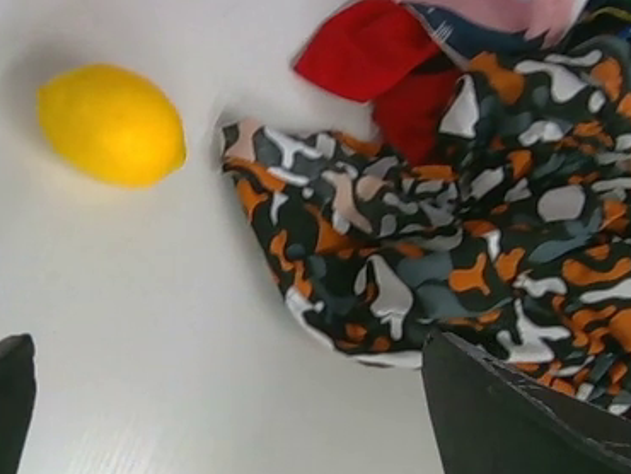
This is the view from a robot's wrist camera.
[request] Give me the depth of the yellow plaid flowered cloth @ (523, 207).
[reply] Not visible.
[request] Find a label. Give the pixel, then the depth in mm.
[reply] Not in the image.
